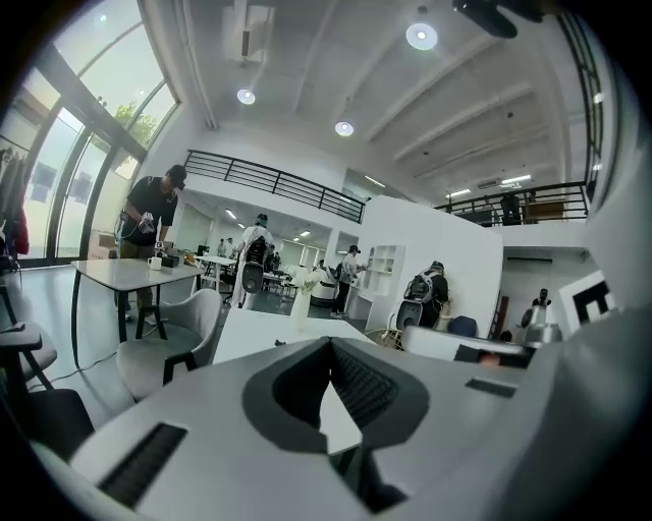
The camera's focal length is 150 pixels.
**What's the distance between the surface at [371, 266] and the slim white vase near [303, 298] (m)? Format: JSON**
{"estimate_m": 3.259}

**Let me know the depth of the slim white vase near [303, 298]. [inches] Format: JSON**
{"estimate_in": 26.0}

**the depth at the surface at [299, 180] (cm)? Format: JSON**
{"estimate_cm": 438.2}

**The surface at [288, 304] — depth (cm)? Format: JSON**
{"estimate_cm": 348.8}

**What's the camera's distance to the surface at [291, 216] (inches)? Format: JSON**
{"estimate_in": 169.5}

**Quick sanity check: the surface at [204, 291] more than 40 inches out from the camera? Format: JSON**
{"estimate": false}

